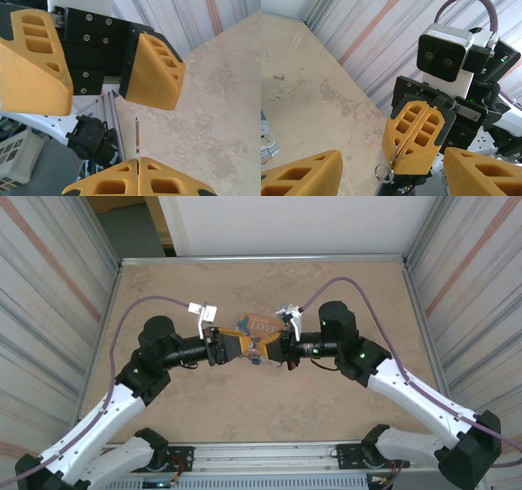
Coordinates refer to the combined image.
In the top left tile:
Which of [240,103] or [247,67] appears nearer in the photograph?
[240,103]

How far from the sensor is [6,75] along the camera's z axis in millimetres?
82

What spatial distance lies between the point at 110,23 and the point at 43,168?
0.666m

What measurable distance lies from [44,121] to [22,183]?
14.55 inches

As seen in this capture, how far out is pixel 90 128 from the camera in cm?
44.2

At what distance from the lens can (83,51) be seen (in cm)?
15.2

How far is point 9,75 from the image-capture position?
0.081m

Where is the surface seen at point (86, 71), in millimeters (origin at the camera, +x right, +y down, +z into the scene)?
(-37, -22, 158)

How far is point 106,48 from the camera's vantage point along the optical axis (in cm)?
15.9

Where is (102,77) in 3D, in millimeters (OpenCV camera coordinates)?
(-25, -18, 167)

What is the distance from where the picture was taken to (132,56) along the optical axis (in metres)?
0.151

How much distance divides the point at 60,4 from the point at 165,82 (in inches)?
3.76

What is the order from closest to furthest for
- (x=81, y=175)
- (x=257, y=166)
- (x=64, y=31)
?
(x=64, y=31) < (x=257, y=166) < (x=81, y=175)

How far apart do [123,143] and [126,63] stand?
40.9 cm

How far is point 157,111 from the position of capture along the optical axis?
1.803ft

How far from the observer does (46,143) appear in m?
0.770

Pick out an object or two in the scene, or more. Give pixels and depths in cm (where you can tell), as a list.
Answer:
- key (137, 136)
- bench (235, 105): 42.2 cm

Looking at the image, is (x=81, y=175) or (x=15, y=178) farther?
(x=15, y=178)
